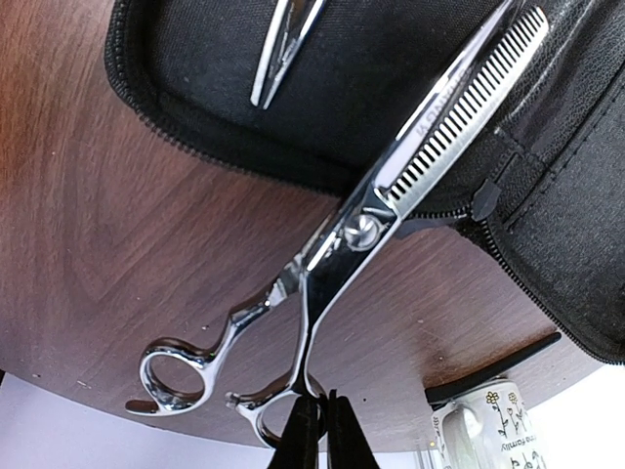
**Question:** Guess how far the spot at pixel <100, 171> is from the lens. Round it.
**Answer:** Roughly 0.08 metres

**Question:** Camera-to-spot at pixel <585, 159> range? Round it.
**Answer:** Roughly 0.07 metres

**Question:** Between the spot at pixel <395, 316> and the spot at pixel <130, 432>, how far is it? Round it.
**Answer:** Roughly 0.30 metres

